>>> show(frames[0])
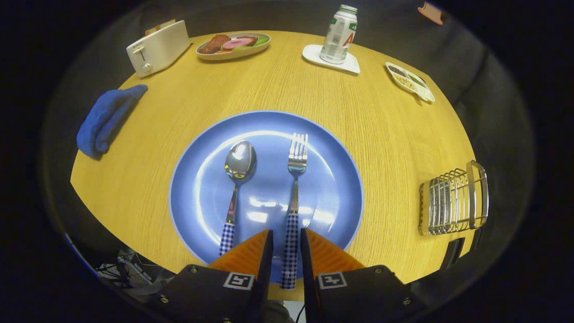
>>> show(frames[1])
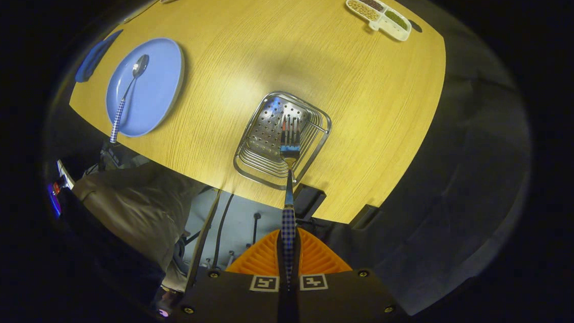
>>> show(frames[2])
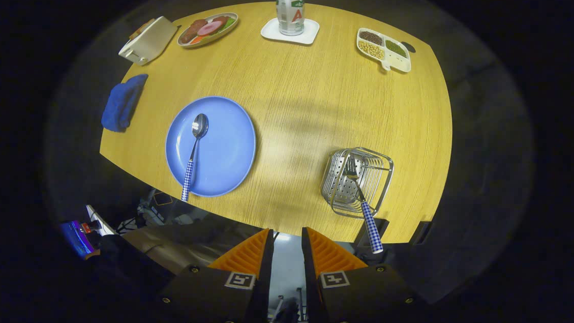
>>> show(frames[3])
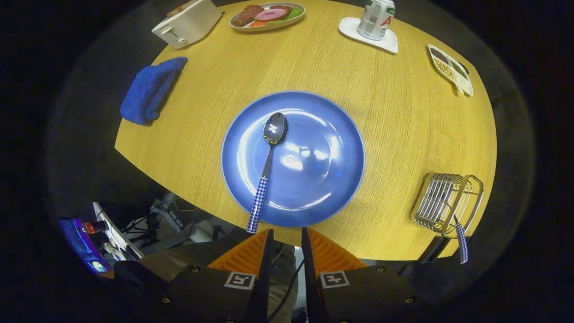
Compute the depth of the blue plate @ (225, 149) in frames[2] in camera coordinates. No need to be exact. About 31 cm from the camera.
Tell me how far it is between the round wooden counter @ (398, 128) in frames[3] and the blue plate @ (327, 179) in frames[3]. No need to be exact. Around 16 cm.
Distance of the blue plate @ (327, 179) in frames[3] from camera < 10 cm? no
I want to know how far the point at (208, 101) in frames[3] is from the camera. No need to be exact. Roughly 28 cm from the viewpoint.
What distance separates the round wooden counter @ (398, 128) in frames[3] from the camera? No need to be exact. Close to 23 cm.
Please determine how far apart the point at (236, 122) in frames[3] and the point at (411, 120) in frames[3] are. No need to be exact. Somewhere around 30 cm.
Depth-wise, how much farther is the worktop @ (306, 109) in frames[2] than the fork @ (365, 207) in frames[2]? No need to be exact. Depth difference is 10 cm.
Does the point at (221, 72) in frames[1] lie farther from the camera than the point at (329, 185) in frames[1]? no
